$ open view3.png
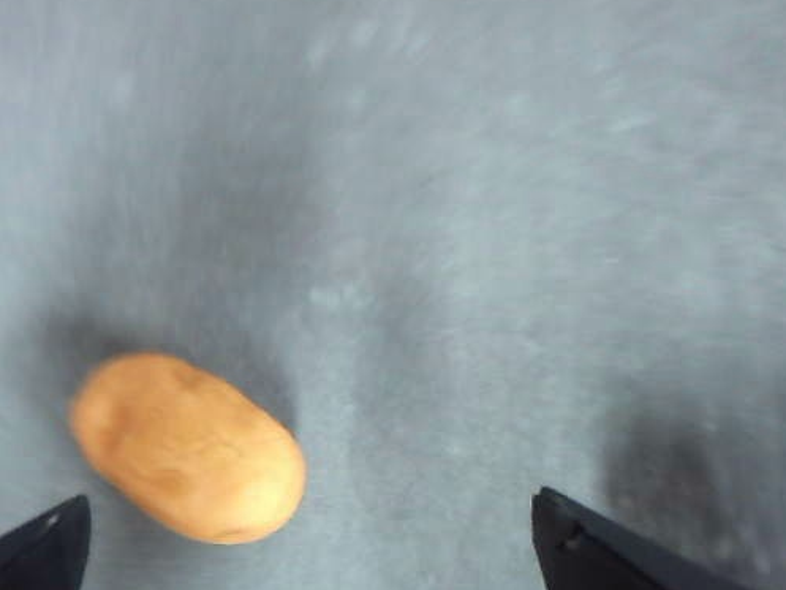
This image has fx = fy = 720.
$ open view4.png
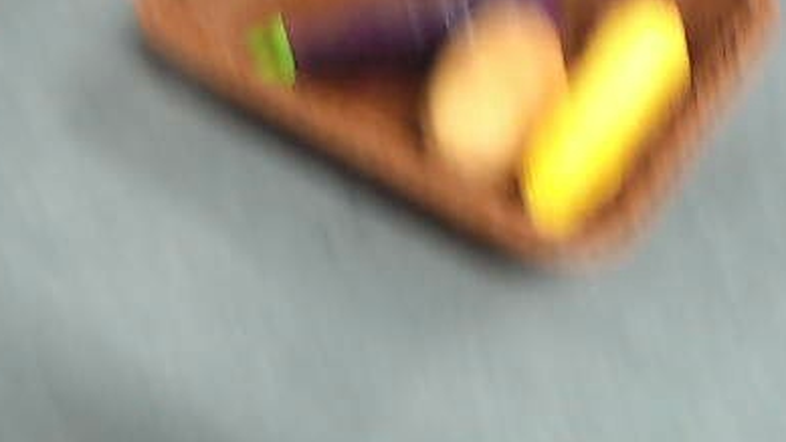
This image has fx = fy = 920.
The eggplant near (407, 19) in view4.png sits 0.494 meters from the camera.
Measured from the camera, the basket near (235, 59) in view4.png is 0.477 meters away.
